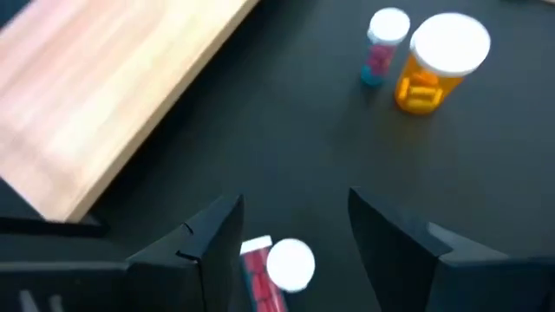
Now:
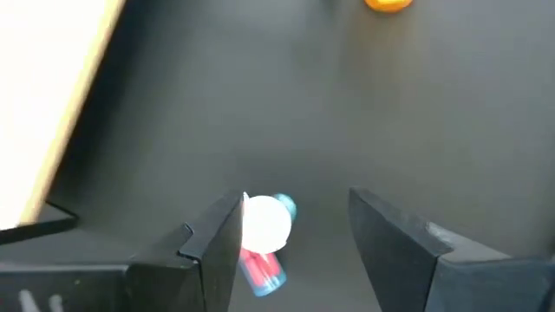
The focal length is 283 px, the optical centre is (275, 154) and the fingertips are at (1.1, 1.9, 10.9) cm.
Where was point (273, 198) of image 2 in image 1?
[297, 241]
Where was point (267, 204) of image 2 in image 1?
[291, 246]
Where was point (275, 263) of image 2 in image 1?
[283, 308]
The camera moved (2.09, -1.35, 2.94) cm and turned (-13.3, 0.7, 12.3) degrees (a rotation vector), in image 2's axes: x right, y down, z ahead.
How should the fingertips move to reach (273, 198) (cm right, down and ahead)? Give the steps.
Match in image 1: (297, 241)
Lens distortion: small
With the camera's turn undone = (297, 241) rotated by (13.3, -0.7, -12.3) degrees = (303, 167)
Parallax in y = 167 - 198 = -31 px
Pixels from centre = 167 - 154 = 13 px
Depth = (focal length * move down - pixels from centre * move ahead) / parallax = (283 * (-1.35) - 13 * 2.94) / (-31) = (-382.05 - 38.22) / (-31) = -420.27 / (-31) = 13.6 cm
Right of the camera = (x - centre x) * depth / focal length = (273 - 275) * 13.6 / 283 = -0.1 cm
Down from the camera = (y - centre y) * depth / focal length = (198 - 154) * 13.6 / 283 = 2.1 cm
From the fingertips = (right, down, depth) - fingertips = (-0.1, 2.1, 13.6) - (1.1, 1.9, 10.9) = (-1.2, 0.2, 2.7) cm
Is that point where the fingertips would close? no
